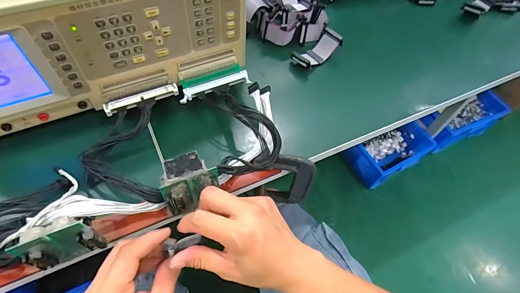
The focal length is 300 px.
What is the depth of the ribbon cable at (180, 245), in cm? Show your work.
Opposite edges: (164, 252), (201, 235)
Physical size: about 4.1 cm
Size in the image = sqrt((201 - 164)^2 + (252 - 235)^2) = 41 px
Distance = focal length * physical size / size in the image = 300 * 4.1 / 41 = 30.0 cm
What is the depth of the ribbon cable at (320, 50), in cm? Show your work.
Opposite edges: (295, 64), (336, 32)
Physical size: about 9.3 cm
Size in the image = sqrt((336 - 295)^2 + (64 - 32)^2) = 52 px
Distance = focal length * physical size / size in the image = 300 * 9.3 / 52 = 53.7 cm
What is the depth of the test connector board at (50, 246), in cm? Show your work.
Opposite edges: (9, 258), (92, 227)
Physical size: about 9.3 cm
Size in the image = sqrt((92 - 9)^2 + (258 - 227)^2) = 89 px
Distance = focal length * physical size / size in the image = 300 * 9.3 / 89 = 31.3 cm
